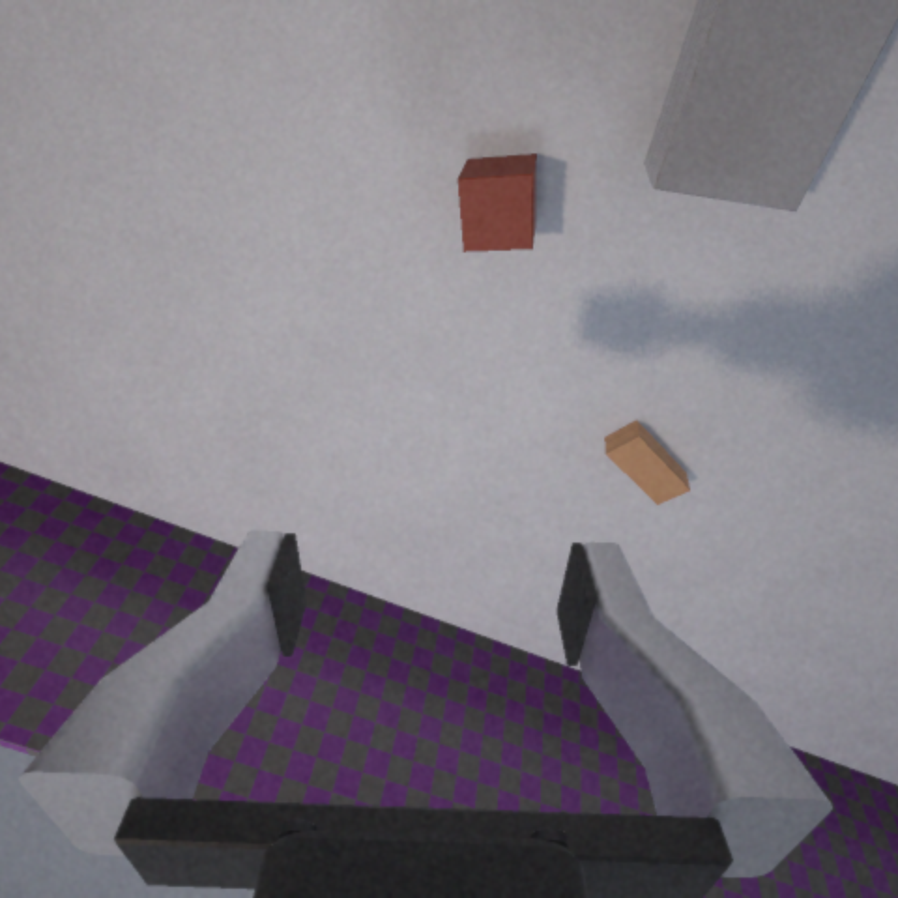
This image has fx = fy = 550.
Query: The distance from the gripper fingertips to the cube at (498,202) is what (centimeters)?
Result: approximately 15.2 cm
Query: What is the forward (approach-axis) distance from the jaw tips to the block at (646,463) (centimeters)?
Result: approximately 15.7 cm
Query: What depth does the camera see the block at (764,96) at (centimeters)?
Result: approximately 17.2 cm
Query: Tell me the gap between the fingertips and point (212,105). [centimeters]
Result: approximately 22.5 cm
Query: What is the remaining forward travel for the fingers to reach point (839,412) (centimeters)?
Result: approximately 15.3 cm
